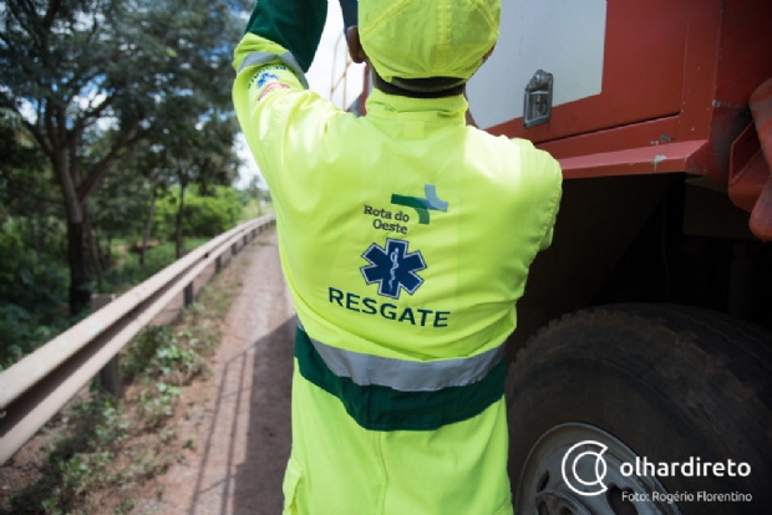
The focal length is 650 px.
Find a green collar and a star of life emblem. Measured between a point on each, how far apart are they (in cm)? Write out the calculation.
Green collar: at (417, 108), depth ≈ 114.6 cm
Star of life emblem: at (392, 268), depth ≈ 114.7 cm
Offset in the image plane ≈ 28.3 cm
Depth offset = 114.7 - 114.6 = 0.1 cm
Straight-line distance = sqrt(offset in the image plane^2 + depth offset^2) = sqrt(28.3^2 + 0.1^2) = 28.3 cm
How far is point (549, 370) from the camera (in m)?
1.536
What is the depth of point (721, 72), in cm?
118.2
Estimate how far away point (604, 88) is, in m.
1.365
